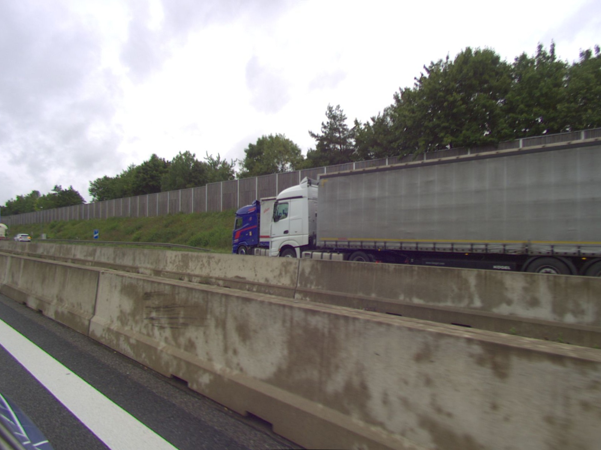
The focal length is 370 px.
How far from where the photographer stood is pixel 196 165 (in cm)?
6691

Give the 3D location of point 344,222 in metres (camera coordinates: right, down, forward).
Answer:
(1.66, -0.10, 14.19)

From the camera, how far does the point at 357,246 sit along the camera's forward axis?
51.8ft

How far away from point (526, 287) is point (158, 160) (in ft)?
262

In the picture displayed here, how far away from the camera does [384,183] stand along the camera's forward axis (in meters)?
13.1

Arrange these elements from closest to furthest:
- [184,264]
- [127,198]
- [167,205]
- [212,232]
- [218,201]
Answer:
[184,264]
[212,232]
[218,201]
[167,205]
[127,198]

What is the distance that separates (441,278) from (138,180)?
77559 millimetres

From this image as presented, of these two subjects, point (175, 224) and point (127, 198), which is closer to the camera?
point (175, 224)

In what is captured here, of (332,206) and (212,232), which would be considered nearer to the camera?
(332,206)

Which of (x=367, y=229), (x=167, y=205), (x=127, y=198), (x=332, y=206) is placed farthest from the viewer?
(x=127, y=198)

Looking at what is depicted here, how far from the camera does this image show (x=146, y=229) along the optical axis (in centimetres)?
6283

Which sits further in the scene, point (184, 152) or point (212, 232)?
point (184, 152)

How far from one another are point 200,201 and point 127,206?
26.9 meters

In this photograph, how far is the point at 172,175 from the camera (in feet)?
223

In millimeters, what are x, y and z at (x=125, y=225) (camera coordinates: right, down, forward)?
(-32763, 192, 70721)

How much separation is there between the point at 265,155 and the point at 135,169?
3945cm

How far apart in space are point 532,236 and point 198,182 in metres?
61.5

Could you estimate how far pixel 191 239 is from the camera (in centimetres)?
4644

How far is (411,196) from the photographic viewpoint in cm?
1237

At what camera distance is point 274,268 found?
8.73 m

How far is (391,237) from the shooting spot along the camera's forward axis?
1277 cm

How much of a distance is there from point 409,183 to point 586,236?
199 inches

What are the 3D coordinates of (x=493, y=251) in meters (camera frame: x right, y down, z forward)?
(5.65, 0.76, 10.86)
